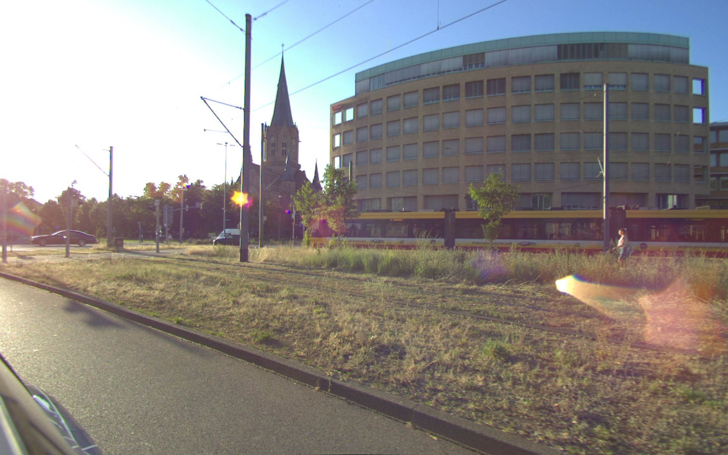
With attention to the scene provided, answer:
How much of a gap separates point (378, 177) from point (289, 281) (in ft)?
146

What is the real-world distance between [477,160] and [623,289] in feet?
137

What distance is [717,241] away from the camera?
23.9 metres

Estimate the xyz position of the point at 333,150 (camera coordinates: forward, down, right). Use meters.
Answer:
(60.66, -11.75, -4.05)

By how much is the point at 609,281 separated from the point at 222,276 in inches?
405

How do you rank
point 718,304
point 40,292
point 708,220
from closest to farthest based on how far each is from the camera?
point 718,304 < point 40,292 < point 708,220

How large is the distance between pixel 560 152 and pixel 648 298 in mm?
43580

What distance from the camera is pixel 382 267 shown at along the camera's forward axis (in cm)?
1276

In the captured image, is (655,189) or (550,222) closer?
(550,222)

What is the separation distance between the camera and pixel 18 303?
7513mm

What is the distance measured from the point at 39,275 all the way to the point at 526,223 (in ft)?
88.8

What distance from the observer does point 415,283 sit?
34.3 feet

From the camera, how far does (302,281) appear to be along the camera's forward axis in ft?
35.6

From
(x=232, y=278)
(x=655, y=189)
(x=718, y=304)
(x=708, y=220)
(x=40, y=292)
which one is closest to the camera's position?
(x=718, y=304)

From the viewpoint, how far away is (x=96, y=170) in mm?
26490

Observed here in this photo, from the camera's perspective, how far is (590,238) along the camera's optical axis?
26155mm

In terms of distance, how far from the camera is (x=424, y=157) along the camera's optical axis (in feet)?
166

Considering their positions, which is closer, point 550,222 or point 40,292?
point 40,292

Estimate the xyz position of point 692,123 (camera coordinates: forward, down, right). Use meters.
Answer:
(45.79, -12.05, 40.41)

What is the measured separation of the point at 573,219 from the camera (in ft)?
86.3

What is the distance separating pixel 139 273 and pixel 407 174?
43.7m

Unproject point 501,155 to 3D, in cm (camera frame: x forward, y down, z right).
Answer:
(4679, -846, 1765)

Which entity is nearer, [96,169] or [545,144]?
[96,169]
